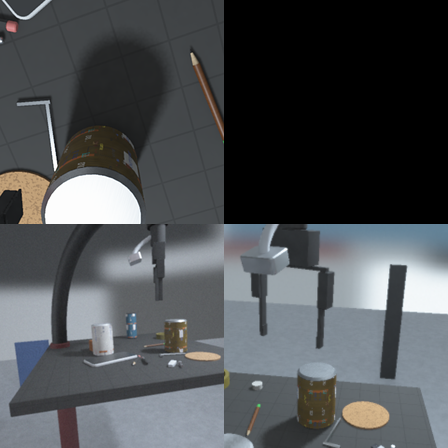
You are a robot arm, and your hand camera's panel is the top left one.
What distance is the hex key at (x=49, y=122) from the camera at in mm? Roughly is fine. 315 mm
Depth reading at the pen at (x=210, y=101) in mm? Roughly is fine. 307 mm
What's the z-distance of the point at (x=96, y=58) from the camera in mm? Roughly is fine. 305 mm
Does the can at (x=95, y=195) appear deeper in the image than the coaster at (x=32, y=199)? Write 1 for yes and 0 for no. 0
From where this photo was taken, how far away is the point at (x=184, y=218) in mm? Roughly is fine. 344 mm
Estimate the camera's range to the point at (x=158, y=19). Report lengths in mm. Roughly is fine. 297 mm
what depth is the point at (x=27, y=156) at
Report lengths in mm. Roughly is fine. 329 mm
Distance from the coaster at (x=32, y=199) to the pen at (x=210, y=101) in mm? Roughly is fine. 204 mm
